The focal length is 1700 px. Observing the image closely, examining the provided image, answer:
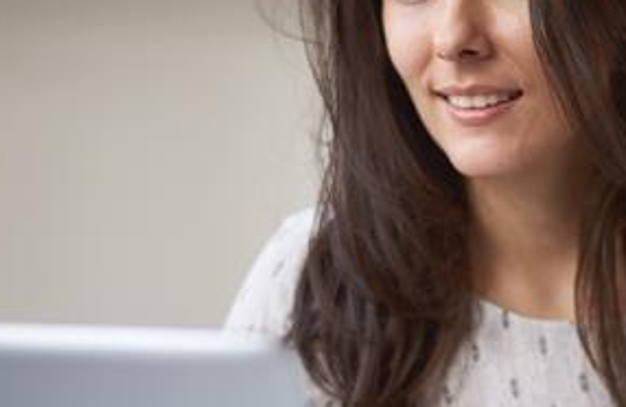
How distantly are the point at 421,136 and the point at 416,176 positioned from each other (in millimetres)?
49

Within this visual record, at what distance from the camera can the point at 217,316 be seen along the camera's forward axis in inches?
119

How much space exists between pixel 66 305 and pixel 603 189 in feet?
5.36

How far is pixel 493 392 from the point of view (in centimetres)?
154

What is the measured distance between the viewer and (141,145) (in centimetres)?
300

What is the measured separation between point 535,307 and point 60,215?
1.58 m

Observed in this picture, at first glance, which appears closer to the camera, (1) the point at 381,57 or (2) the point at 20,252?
(1) the point at 381,57

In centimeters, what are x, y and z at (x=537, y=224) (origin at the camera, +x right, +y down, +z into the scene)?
(21, 2, 159)

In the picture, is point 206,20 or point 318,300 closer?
point 318,300

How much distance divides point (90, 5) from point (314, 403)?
1.55 meters

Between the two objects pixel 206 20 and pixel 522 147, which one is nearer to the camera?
pixel 522 147

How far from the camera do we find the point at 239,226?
3002 millimetres

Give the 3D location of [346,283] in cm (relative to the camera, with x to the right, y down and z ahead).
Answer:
(3, 7, 158)

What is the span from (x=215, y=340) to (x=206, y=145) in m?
2.32

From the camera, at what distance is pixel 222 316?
3035 mm

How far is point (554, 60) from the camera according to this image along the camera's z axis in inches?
55.6

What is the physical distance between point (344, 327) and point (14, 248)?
157 cm

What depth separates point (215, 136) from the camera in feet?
9.83

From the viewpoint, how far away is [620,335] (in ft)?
4.96

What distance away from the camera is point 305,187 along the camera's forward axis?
9.80 ft

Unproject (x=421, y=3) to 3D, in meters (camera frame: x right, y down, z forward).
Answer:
(0.09, -0.17, 1.46)
